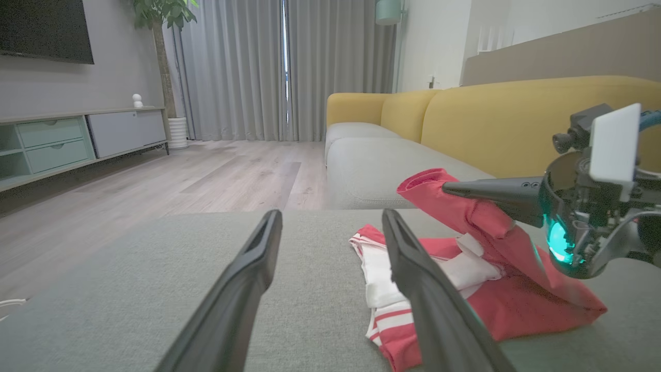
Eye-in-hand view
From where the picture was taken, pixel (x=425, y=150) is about 1.214 m away.
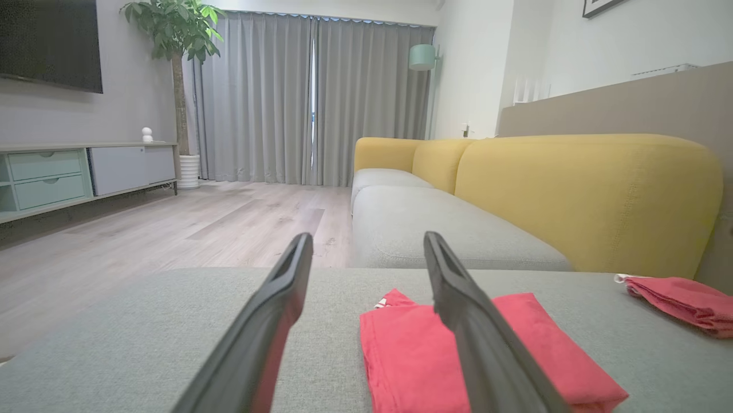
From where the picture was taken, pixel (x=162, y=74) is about 2.836 m away.
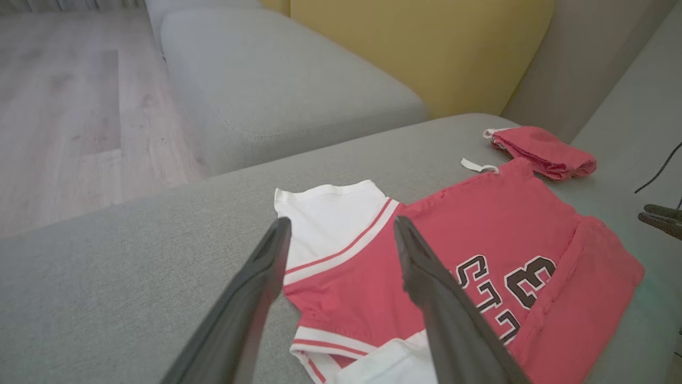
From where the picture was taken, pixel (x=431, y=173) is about 0.390 m away.
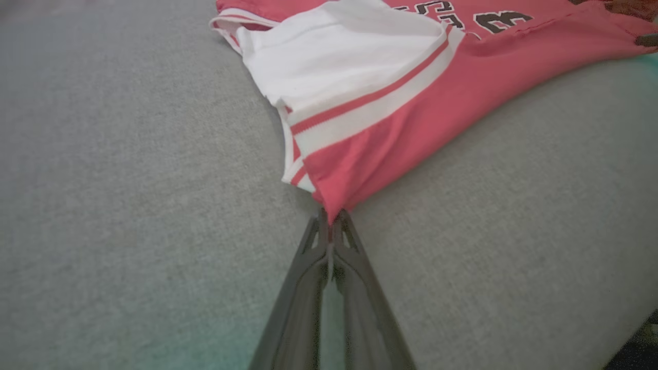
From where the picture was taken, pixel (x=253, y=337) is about 0.089 m away.
